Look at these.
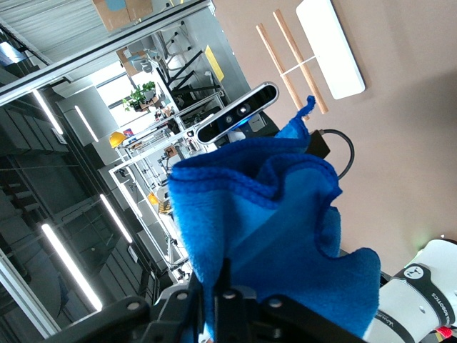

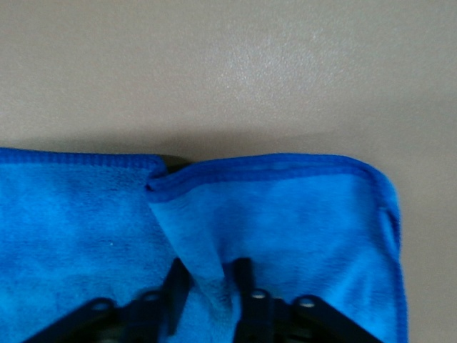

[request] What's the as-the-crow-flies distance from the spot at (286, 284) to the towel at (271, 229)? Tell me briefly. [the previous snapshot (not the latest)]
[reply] Just about 0.033 m.
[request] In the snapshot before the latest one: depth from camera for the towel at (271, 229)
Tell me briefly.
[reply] Approximately 0.155 m.
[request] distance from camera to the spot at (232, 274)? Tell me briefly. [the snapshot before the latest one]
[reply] About 0.150 m from the camera.
